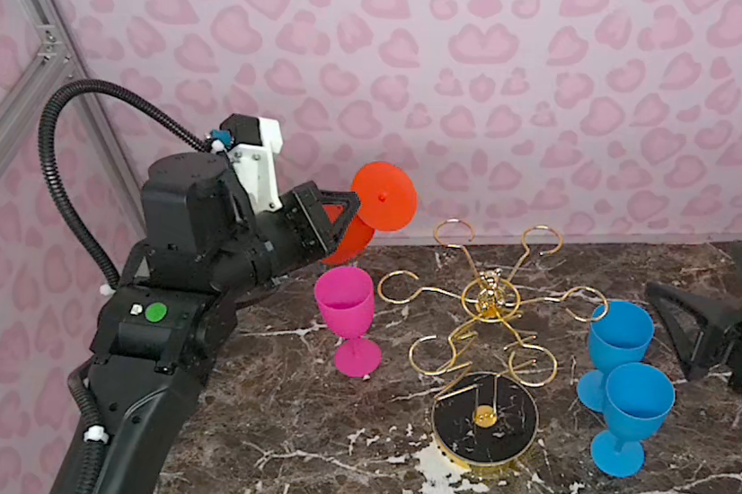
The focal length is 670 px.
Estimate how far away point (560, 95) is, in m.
1.048
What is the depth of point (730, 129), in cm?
110.3
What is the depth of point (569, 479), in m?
0.938
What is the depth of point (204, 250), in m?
0.514
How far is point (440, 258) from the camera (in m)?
1.206
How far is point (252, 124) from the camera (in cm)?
60.7
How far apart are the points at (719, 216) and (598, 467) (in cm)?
55.7
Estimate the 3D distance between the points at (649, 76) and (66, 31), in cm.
84.2
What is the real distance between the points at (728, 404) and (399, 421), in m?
0.495
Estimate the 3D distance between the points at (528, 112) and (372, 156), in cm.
26.8
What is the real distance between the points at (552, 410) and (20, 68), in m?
0.869
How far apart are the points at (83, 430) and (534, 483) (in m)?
0.636
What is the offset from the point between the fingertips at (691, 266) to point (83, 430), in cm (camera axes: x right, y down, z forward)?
-43.6, 11.3, -9.7
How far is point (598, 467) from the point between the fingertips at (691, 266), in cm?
48.9
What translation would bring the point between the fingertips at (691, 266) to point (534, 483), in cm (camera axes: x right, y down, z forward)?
-7.3, 28.3, 39.6
